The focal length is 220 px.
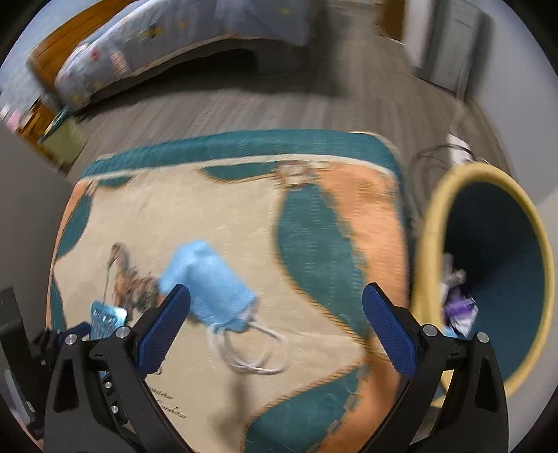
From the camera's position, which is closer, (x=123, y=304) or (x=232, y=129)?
(x=123, y=304)

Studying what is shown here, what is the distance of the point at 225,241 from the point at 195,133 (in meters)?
0.56

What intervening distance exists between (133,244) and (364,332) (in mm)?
248

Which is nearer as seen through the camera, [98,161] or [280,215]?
[280,215]

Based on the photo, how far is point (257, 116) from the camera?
23.28 inches

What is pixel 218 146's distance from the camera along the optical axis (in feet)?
0.71

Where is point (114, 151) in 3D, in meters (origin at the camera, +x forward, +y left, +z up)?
(0.674, 0.684, 0.326)

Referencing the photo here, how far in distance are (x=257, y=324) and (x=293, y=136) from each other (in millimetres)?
177

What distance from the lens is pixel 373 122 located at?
0.53 metres

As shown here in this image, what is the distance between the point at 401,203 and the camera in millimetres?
185

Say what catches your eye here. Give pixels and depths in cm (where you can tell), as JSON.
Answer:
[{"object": "yellow-rimmed bin", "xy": [432, 244], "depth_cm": 13.1}, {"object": "crumpled blue face mask", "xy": [209, 289], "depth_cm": 15.5}, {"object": "bed", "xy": [174, 45]}]

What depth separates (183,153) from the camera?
0.23m

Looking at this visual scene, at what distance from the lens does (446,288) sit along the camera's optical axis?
222mm

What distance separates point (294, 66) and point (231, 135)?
0.68 meters

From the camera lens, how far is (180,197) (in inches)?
8.43

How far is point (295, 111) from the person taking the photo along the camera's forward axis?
1.899ft

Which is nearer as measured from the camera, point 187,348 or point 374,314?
point 374,314

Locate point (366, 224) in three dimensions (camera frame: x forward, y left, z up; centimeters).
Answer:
(16.8, -7.5, 0.3)
